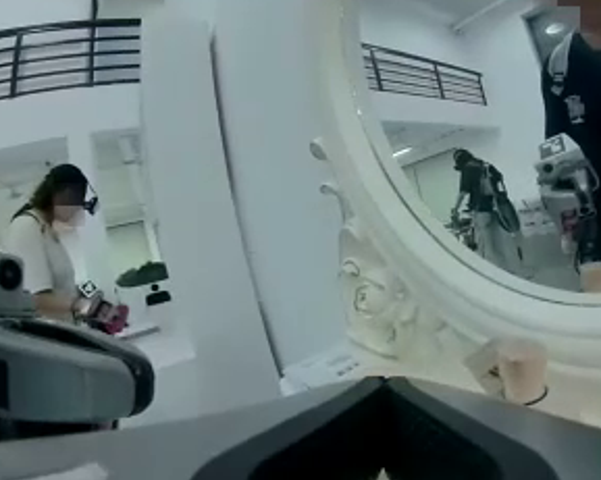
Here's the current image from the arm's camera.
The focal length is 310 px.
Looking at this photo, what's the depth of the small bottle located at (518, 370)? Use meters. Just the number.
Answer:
0.148
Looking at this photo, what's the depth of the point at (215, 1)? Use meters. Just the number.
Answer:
0.976
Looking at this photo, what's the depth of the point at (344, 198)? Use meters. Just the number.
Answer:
0.402
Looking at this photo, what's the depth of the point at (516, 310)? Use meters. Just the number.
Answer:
0.213
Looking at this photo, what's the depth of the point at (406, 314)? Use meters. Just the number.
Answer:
0.347
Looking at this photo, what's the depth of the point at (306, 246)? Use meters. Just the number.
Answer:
0.658
